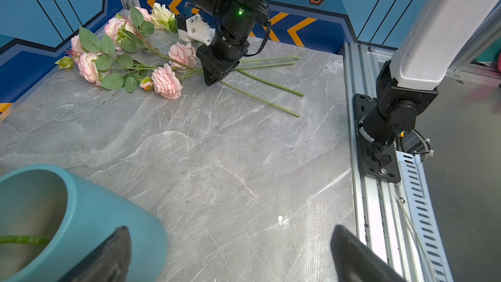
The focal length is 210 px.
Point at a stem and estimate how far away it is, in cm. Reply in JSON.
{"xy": [285, 109], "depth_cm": 46.9}
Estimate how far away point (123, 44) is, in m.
0.539
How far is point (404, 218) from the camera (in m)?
0.352
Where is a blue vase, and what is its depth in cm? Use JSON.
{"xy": [41, 200], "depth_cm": 16.2}
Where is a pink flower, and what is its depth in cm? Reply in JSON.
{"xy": [167, 83], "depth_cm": 43.8}
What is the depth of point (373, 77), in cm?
54.9
